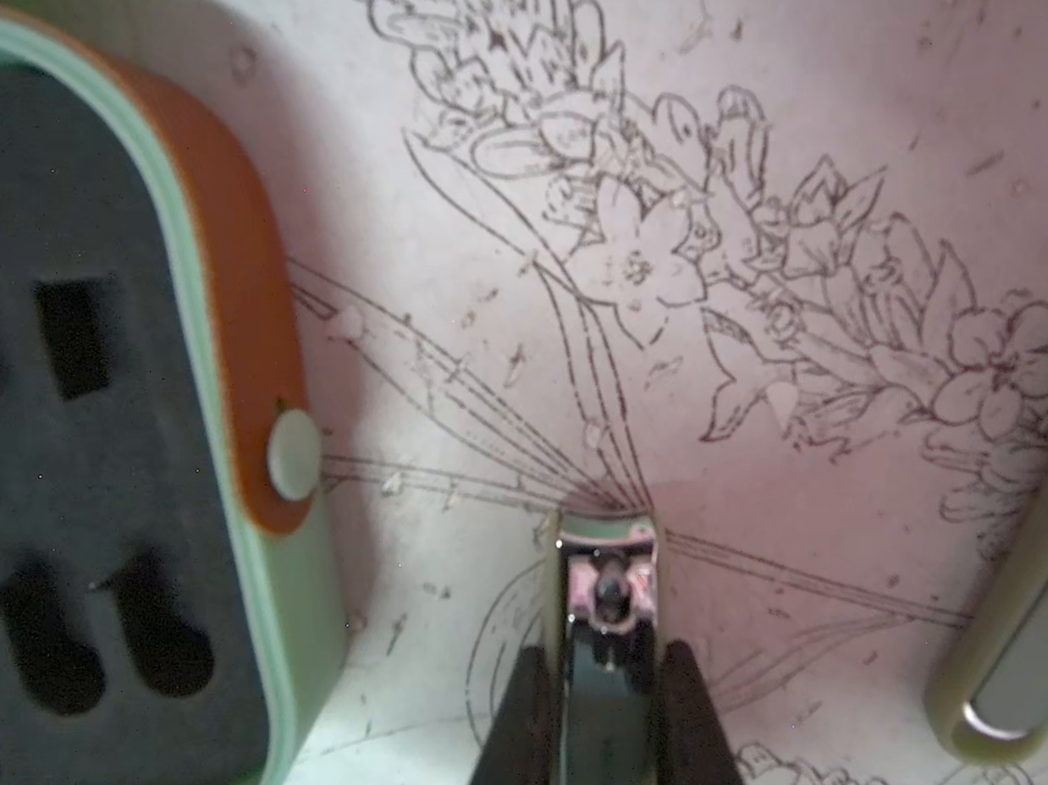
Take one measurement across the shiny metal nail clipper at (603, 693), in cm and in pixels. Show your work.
Real size ≈ 1.4 cm
Edge pixels: (560, 693), (653, 693)
Size in the image = 653 − 560 = 93 px
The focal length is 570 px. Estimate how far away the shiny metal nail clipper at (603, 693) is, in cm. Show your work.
Distance = focal length × real size / size in the image = 570 × 1.4 / 93 = 8.6 cm
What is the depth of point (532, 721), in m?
0.076
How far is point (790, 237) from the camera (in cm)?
8.9
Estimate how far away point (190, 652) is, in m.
0.087
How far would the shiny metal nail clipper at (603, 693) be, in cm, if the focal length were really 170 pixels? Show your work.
Distance = focal length × real size / size in the image = 170 × 1.4 / 93 = 2.6 cm
